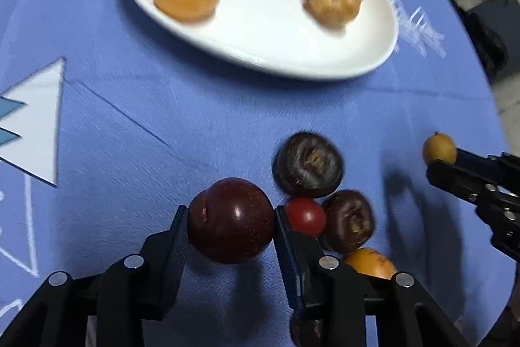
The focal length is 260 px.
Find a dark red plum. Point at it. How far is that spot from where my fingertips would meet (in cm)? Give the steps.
Where the fingertips would meet: pixel (232, 214), depth ≈ 13.1 cm
Dark red plum: pixel (231, 219), depth ≈ 10.4 cm
Forward = object depth - fingertip depth = 10.4 - 13.1 = -2.7 cm
Right of the fingertips ≈ 0.0 cm
Down from the fingertips ≈ -0.5 cm
Distance = √(forward² + right² + down²) = √((-2.7)² + 0.0² + (-0.5)²) = 2.7 cm
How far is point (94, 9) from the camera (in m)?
0.167
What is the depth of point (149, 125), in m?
0.154
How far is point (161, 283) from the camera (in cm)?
6.8
